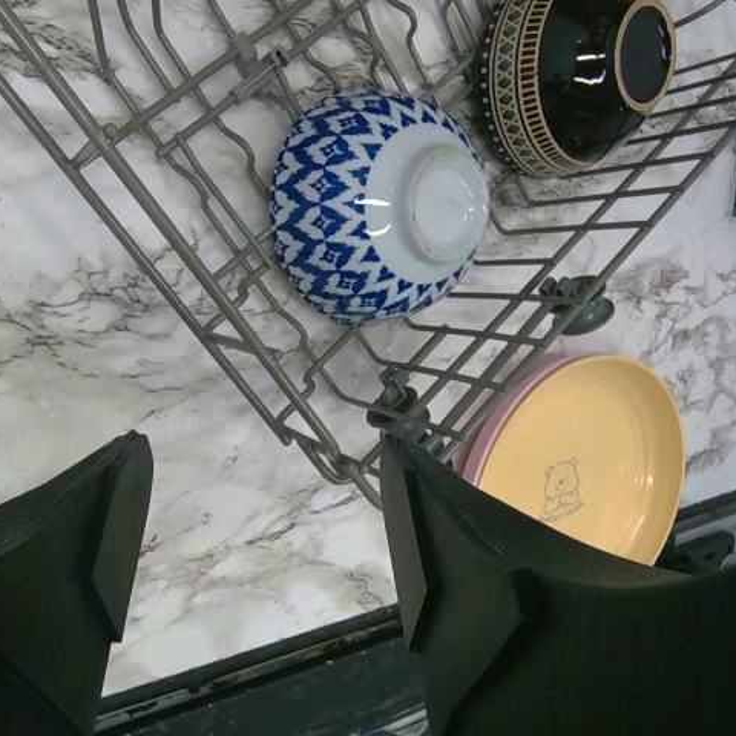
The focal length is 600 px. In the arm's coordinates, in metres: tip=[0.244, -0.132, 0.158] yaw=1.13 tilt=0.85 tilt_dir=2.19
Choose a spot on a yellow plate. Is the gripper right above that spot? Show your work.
Yellow plate: at (588, 456)
Where the gripper would land: (122, 373)
Gap right in the image ≈ 0.324 m
Gap up in the image ≈ -0.084 m
Image right, in the arm's axes = (cos(yaw), sin(yaw)) = (cos(1.13), sin(1.13)) = (0.427, 0.904)
Image up, in the arm's axes = (-sin(yaw), cos(yaw)) = (-0.904, 0.427)
Move = gap right * image right + gap up * image up = 0.324 * (0.427, 0.904) + (-0.084) * (-0.904, 0.427) = (0.214, 0.257) m
New position = tip + move = (0.244, -0.132) + (0.214, 0.257) = (0.458, 0.125) m
Distance to move = sqrt(0.214^2 + 0.257^2) = 0.334 m
Lined up (within 0.02 m)? 0.334 >= 0.02, so no
